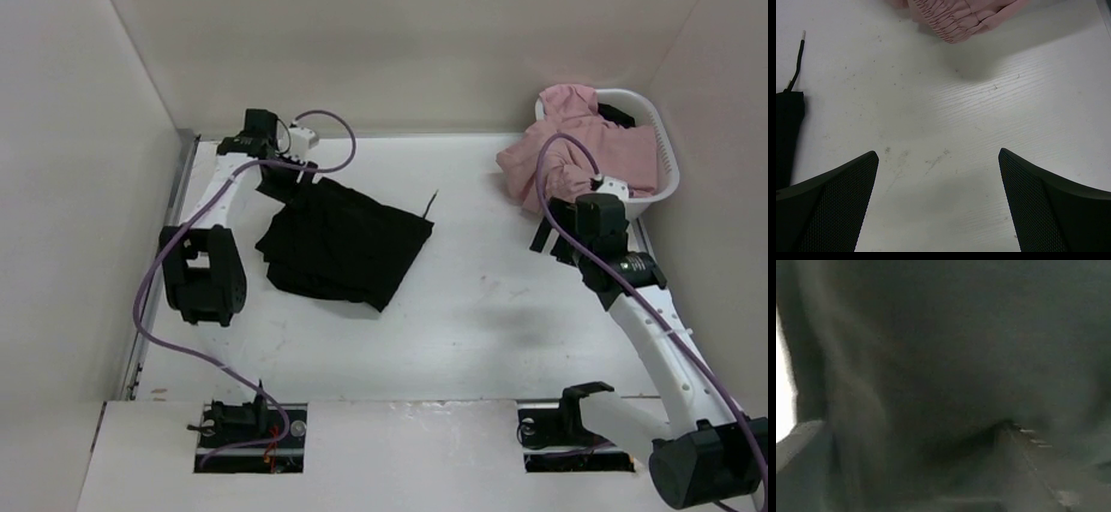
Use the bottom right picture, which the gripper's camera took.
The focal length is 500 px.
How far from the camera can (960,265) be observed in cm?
15.8

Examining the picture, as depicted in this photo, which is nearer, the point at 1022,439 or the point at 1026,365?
the point at 1022,439

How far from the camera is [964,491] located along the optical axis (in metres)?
0.161

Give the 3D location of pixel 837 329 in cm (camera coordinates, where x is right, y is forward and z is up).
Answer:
(-3.4, 15.8, 1.8)

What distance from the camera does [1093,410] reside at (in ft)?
0.571

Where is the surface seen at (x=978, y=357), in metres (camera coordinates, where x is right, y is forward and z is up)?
(0.011, 0.160, 0.009)

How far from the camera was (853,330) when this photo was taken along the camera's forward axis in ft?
0.512

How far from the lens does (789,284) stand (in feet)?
0.541

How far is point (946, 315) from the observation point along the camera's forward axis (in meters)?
0.158

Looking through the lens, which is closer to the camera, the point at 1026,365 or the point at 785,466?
the point at 785,466

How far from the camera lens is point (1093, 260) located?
0.172m

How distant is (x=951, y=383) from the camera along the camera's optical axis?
0.158m

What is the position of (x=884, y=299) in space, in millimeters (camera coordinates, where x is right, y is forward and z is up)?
(-19, 155, 27)

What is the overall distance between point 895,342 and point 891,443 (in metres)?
0.032

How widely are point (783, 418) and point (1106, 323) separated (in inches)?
6.69

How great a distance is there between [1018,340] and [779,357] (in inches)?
5.35

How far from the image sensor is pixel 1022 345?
165 mm

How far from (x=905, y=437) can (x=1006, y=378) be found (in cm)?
3.8

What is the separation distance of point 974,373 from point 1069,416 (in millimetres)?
37

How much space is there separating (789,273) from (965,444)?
0.267 feet
